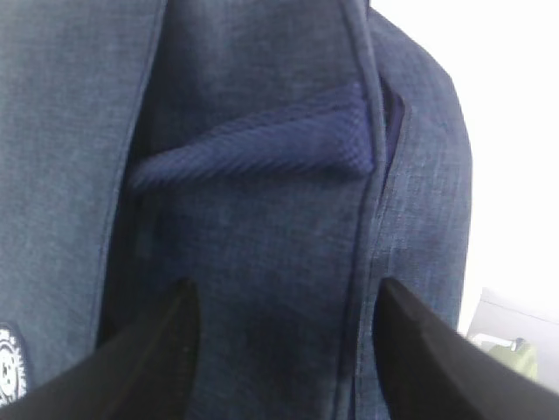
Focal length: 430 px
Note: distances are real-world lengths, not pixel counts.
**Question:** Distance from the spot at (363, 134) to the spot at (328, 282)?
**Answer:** 1.5 inches

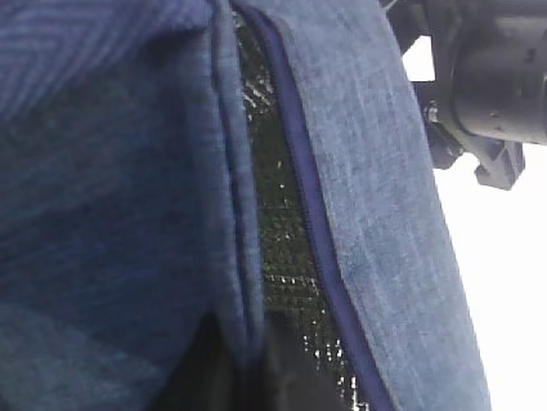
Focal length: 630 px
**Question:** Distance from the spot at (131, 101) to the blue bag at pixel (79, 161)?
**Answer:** 0.5 inches

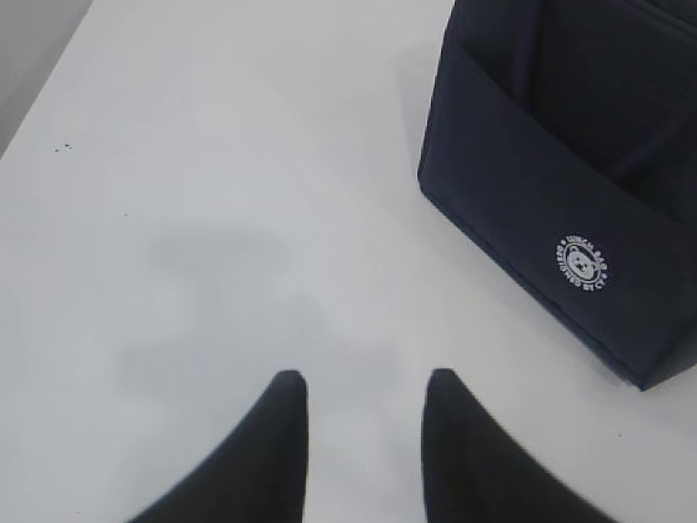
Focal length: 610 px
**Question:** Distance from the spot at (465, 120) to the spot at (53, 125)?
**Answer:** 9.6 inches

